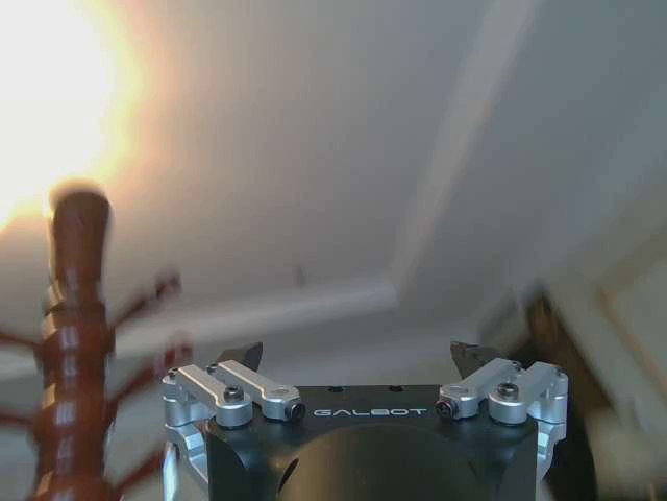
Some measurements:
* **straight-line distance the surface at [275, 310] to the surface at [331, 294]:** 0.3 m
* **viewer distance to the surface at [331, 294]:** 2.1 m
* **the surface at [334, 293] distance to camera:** 2.2 m
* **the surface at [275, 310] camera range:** 2.1 m
